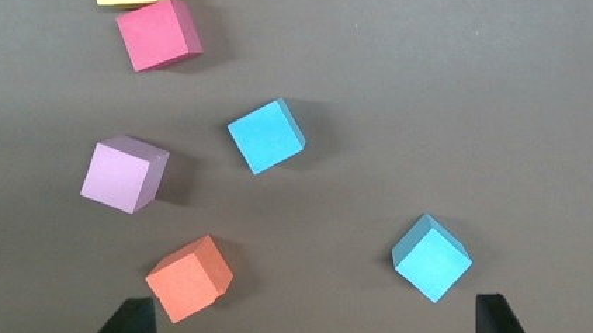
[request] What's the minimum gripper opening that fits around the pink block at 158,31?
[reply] 7.2 cm
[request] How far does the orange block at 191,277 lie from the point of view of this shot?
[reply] 57.6 cm
